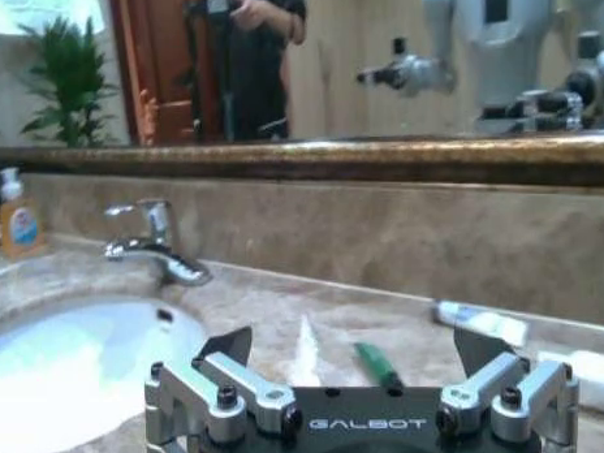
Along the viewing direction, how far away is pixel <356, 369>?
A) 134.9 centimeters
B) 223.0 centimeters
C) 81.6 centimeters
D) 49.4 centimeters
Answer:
D)
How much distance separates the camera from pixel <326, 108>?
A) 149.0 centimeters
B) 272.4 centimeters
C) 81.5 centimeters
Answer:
B)
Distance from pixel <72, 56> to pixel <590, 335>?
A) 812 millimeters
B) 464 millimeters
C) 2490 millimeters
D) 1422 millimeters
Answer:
D)
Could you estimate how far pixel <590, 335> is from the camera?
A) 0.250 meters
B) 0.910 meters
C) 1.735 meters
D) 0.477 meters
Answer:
D)
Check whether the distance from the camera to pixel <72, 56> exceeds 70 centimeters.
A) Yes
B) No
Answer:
A)
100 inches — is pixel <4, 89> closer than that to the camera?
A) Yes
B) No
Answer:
A)
